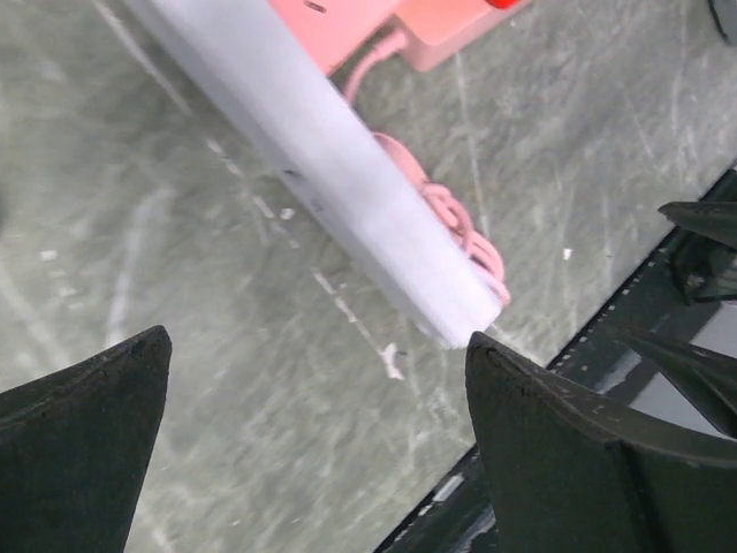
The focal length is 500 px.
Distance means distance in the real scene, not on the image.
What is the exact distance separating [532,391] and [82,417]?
0.088m

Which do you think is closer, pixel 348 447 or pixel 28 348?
pixel 28 348

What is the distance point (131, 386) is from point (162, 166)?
0.559 feet

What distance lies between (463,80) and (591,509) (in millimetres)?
305

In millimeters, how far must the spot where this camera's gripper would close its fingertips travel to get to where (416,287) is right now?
73

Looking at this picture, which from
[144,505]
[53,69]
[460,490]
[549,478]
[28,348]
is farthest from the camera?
[460,490]

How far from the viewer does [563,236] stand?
411mm

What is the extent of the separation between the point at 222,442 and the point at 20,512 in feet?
0.806

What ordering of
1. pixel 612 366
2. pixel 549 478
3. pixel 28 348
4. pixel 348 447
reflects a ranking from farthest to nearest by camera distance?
pixel 612 366, pixel 348 447, pixel 28 348, pixel 549 478

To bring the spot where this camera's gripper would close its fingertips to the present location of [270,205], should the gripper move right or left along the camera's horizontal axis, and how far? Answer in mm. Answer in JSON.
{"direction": "left", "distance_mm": 42}

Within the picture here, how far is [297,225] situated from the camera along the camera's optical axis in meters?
0.299

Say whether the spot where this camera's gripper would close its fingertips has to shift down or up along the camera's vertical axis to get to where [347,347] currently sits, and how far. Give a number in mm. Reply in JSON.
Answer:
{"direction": "down", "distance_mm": 29}

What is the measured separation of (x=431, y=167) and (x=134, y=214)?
7.41 inches

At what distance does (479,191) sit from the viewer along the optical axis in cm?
35.9

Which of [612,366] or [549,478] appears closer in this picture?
[549,478]

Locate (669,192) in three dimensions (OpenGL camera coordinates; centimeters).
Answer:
(27.1, 7.5, -46.4)

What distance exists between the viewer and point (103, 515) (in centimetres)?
10.3

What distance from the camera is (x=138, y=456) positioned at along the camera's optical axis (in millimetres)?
121

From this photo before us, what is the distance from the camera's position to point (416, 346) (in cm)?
36.4

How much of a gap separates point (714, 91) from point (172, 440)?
0.530 m

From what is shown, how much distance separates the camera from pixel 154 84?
24.5cm

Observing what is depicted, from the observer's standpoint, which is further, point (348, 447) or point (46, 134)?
point (348, 447)

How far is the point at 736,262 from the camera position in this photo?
0.514 meters

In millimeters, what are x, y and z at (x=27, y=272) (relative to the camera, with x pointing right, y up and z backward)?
(-170, 2, -235)

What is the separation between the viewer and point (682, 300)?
0.505 meters

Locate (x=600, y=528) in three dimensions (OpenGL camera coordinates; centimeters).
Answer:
(3.3, -3.6, -7.3)

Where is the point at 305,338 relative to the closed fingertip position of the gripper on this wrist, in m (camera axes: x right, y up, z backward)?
(-0.025, -0.021, -0.171)
